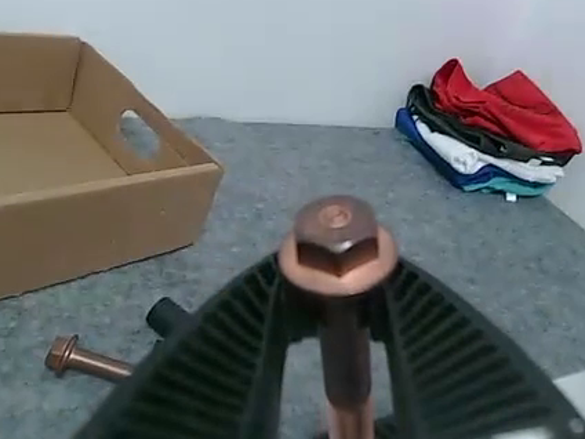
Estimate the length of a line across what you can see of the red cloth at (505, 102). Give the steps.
Physical size ≈ 18.1 cm
Endpoints: (433, 77), (572, 126)
Apparent size = √((572 - 433)² + (126 - 77)²) = 147 px
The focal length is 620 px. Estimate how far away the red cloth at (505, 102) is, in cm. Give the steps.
Depth = focal length × physical size / apparent size = 620 × 18.1 / 147 = 76.3 cm
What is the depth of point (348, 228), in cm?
11.9
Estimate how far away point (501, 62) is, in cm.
84.4
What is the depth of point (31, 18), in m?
0.468
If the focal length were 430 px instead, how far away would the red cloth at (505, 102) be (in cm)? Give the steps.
Depth = focal length × physical size / apparent size = 430 × 18.1 / 147 = 52.9 cm
